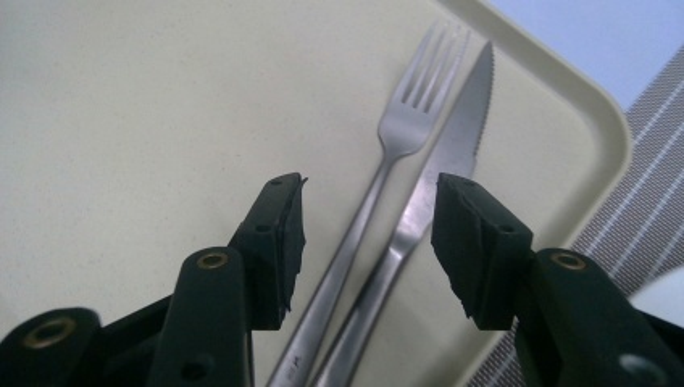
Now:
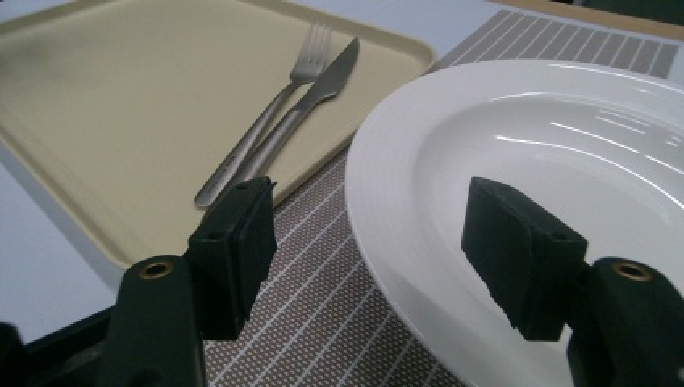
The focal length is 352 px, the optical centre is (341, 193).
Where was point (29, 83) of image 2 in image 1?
out of view
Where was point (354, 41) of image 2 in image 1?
[486, 48]
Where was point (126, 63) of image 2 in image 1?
[95, 42]
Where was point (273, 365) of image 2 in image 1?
out of view
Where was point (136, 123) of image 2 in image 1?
[129, 219]
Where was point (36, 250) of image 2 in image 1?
out of view
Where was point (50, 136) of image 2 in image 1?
out of view
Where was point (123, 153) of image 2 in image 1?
[116, 300]
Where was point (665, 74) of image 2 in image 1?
out of view
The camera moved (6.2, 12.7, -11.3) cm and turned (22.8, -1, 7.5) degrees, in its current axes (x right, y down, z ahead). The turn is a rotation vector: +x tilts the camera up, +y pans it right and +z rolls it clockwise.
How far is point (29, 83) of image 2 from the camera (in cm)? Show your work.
In image 1: out of view, so can't triangulate
Estimated depth ≈ 28.5 cm
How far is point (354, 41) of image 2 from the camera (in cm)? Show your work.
In image 1: (486, 48)
Lens distortion: small
Corrected for the turn = (486, 48) rotated by (-22.8, 1, -7.5) degrees = (471, 178)
Parallax in y = 178 - 41 = 137 px
Pixels from centre = 178 - 193 = -15 px
Depth = (focal length × move down - pixels from centre × move ahead) / parallax = (352 × 12.7 - (-15) × (-11.3)) / 137 = (4470.4 - 169.5) / 137 = 4300.9 / 137 = 31.4 cm
